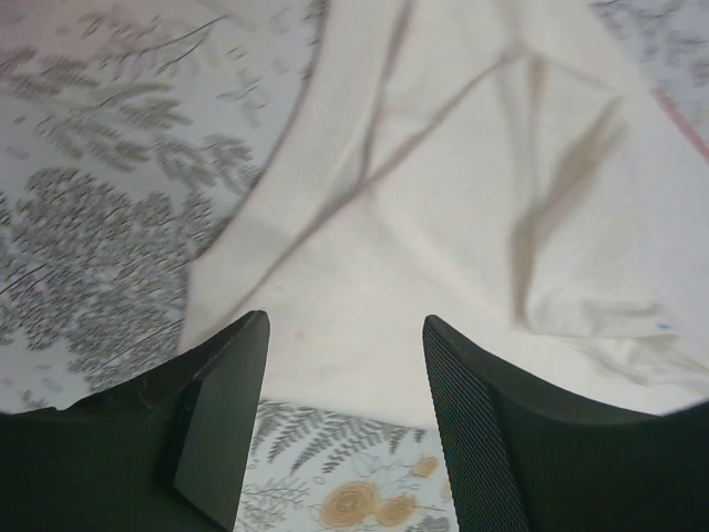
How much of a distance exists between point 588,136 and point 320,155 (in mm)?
158

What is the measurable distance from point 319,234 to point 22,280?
0.124 m

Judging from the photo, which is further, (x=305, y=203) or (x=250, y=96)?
(x=305, y=203)

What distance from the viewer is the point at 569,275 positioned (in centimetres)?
27.4

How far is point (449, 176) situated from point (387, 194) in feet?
0.115

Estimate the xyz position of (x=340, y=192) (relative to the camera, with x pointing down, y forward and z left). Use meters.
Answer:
(-0.036, 0.204, 0.002)

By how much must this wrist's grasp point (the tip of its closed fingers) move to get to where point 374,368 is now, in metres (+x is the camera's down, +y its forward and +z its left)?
(0.038, 0.099, -0.018)

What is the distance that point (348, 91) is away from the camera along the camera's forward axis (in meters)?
0.189

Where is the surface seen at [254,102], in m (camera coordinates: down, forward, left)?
(-0.069, 0.178, 0.038)

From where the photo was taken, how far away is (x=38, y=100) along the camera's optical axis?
0.153m

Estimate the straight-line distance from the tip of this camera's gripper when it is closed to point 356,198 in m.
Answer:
0.078

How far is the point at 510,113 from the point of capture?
22.0 cm

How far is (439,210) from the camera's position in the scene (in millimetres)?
226

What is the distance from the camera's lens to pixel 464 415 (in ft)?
0.314

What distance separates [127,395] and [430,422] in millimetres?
237

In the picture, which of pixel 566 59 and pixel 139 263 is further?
pixel 566 59

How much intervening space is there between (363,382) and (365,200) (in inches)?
4.19

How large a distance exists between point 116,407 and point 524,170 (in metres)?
0.227

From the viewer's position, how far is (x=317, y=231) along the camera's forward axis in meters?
0.207

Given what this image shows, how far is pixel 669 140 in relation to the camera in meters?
0.266

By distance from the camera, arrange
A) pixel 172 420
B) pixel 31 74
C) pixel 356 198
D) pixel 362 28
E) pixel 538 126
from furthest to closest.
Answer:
1. pixel 538 126
2. pixel 356 198
3. pixel 362 28
4. pixel 31 74
5. pixel 172 420

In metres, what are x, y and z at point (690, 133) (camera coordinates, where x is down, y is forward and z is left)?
(-0.086, 0.270, -0.217)

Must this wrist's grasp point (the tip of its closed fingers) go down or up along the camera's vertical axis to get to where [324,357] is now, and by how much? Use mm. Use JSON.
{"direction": "down", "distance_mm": 29}

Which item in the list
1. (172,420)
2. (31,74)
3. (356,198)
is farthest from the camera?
(356,198)

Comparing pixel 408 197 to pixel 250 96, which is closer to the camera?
pixel 250 96

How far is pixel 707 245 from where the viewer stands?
1.039 feet

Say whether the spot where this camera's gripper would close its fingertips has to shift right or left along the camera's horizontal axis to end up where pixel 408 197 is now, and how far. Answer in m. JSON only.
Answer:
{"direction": "right", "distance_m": 0.032}
